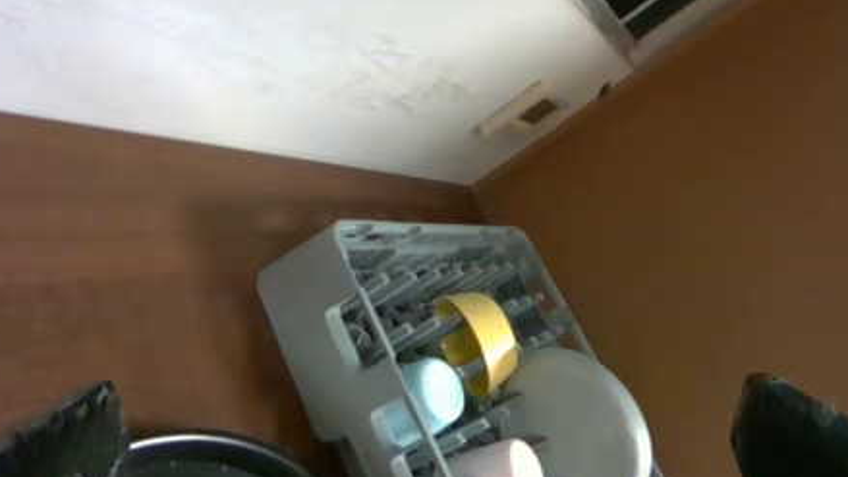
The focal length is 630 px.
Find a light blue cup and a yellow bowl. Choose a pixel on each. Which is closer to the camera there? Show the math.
Light blue cup: pixel (429, 377), depth ~ 54.4 cm
Yellow bowl: pixel (481, 340), depth ~ 65.2 cm
Comparison: 54.4 < 65.2
Closer: light blue cup
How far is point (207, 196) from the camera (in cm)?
61.5
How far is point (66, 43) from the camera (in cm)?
45.9
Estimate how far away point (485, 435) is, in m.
0.731
